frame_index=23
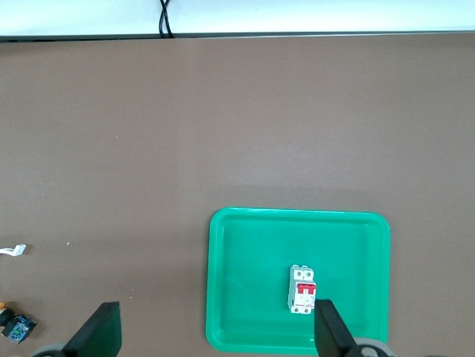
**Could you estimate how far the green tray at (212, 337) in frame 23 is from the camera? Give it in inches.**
The green tray at (212, 337) in frame 23 is at a depth of 23.5 inches.

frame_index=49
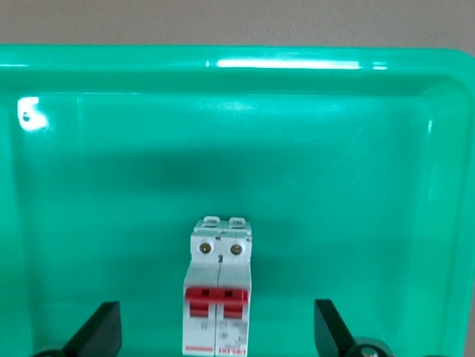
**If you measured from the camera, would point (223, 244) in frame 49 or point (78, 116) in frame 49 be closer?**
Out of point (223, 244) in frame 49 and point (78, 116) in frame 49, closest to the camera is point (223, 244) in frame 49.

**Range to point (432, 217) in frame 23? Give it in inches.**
Along the camera's viewing axis, point (432, 217) in frame 23 is 24.7 inches out.

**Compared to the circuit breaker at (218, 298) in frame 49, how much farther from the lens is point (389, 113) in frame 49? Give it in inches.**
Relative to the camera, point (389, 113) in frame 49 is deeper than the circuit breaker at (218, 298) in frame 49 by 1.9 inches.

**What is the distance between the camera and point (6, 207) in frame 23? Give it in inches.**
Measured from the camera, point (6, 207) in frame 23 is 24.9 inches away.

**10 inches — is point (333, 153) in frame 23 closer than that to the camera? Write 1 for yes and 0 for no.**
0

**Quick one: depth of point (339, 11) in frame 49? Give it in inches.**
Point (339, 11) in frame 49 is at a depth of 8.1 inches.

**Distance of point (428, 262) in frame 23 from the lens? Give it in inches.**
In camera coordinates, point (428, 262) in frame 23 has a depth of 24.4 inches.

